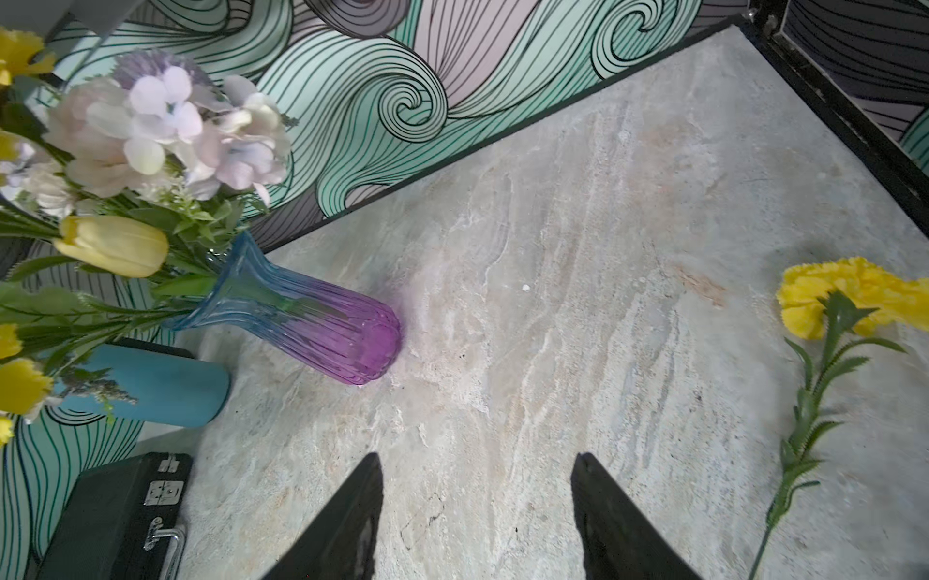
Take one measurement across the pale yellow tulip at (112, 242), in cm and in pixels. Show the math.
Real span ≈ 3.0 cm
Edges: (103, 268), (122, 217)
Apparent span = √((122 - 103)² + (268 - 217)²) = 54 px
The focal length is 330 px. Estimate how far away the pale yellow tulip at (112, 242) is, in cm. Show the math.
Distance = focal length · real span / apparent span = 330 · 3.0 / 54 = 18.3 cm
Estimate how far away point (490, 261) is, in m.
0.44
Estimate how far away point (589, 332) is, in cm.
34.3
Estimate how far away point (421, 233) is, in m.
0.52
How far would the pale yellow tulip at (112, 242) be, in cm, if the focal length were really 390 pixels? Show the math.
Distance = focal length · real span / apparent span = 390 · 3.0 / 54 = 21.7 cm
